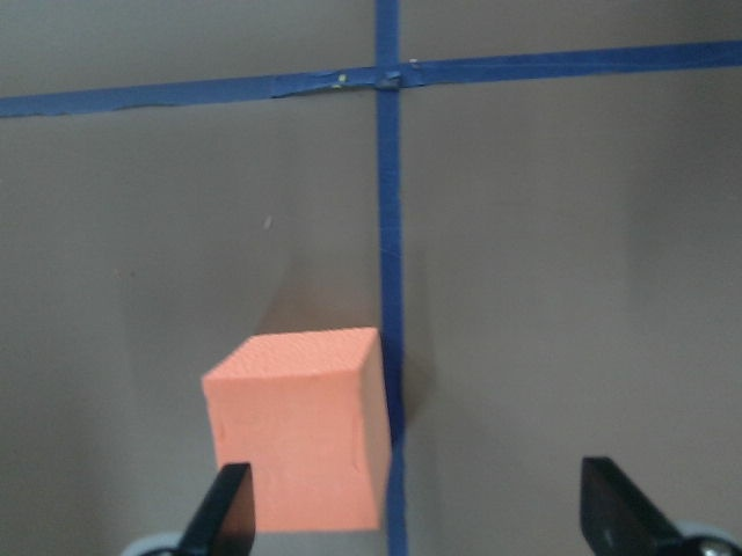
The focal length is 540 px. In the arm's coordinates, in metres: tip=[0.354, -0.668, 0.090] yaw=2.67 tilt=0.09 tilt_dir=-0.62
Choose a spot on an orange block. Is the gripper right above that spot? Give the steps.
Orange block: pixel (297, 400)
Going straight down, the gripper lands at: (418, 387)
Offset right in the picture ≈ -0.043 m
Offset up in the picture ≈ 0.013 m (measured in the arm's xy plane; from this camera angle, the point appears below the landing spot)
Picture right, in the arm's axes = (cos(yaw), sin(yaw)) = (cos(2.67), sin(2.67)) = (-0.891, 0.454)
Picture up, in the arm's axes = (-sin(yaw), cos(yaw)) = (-0.454, -0.891)
Move = offset right × picture right + offset up × picture up = -0.043 × (-0.891, 0.454) + 0.013 × (-0.454, -0.891) = (0.032, -0.031) m
Goal = tip + move = (0.354, -0.668) + (0.032, -0.031) = (0.386, -0.699) m
Length of the move = √(0.032² + (-0.031)²) = 0.045 m
Lined up (within 0.02 m)? 0.045 ≥ 0.02, so no
